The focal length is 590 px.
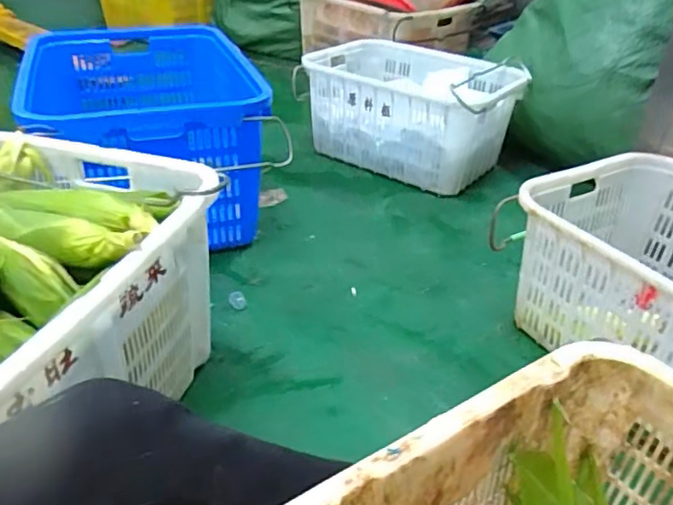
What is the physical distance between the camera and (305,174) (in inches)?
71.66

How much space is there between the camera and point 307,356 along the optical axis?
1110mm

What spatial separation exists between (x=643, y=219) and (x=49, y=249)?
3.614ft

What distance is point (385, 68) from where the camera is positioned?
1.93m

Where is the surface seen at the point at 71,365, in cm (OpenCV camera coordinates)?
(-29.1, 12.4, 64.2)

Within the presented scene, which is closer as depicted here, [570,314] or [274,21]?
[570,314]

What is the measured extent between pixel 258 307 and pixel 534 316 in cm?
55.4

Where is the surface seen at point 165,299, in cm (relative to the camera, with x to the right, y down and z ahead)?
(-24.2, 6.7, 82.7)

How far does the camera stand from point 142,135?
3.752 ft

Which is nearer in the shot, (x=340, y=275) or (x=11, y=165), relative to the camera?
(x=11, y=165)

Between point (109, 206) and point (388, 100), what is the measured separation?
37.78 inches

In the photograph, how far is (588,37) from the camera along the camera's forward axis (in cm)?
156.3

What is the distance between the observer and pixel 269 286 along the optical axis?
130.1 cm

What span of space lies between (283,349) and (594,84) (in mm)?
1094

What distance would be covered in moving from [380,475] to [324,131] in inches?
58.51

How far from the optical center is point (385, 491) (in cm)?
46.9

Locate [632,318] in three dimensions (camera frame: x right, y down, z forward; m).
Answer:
(0.461, 0.103, 0.912)

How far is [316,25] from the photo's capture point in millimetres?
2345

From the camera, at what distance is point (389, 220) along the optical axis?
1.56 m

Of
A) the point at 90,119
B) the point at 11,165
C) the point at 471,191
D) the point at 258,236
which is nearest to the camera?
the point at 11,165

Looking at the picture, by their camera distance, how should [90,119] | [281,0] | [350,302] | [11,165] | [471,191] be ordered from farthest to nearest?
[281,0]
[471,191]
[350,302]
[90,119]
[11,165]

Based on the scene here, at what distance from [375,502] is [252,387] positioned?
605mm

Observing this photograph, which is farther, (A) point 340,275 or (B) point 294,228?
(B) point 294,228
